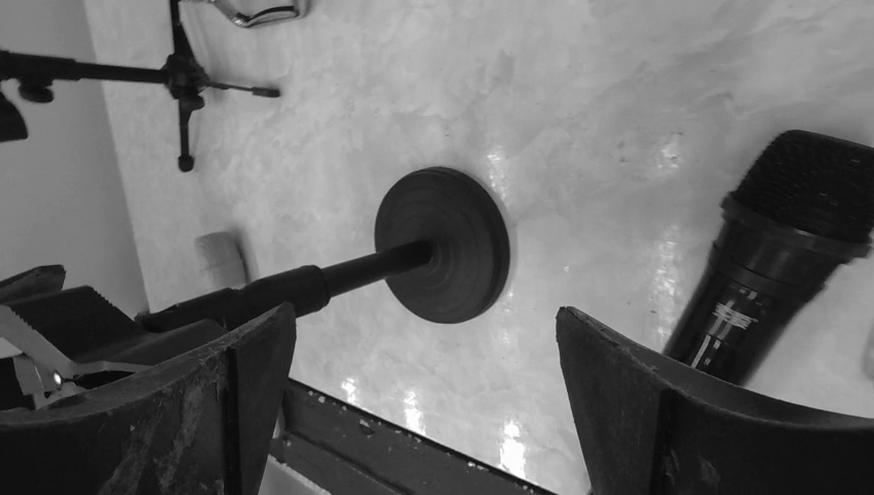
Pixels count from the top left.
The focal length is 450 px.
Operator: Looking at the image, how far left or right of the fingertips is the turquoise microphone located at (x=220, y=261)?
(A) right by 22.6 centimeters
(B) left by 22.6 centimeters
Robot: (B)
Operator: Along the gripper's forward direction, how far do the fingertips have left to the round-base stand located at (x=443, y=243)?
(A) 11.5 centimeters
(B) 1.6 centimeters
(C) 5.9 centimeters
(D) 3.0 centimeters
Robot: (A)
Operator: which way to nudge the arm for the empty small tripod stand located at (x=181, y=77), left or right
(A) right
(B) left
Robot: (B)
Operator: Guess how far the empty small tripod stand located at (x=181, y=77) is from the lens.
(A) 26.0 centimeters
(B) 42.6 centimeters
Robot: (B)
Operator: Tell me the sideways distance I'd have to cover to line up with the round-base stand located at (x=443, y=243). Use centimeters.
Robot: Right by 0.9 centimeters
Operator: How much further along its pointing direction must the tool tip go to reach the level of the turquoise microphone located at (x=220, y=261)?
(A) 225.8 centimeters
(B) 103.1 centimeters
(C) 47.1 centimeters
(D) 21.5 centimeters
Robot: (D)
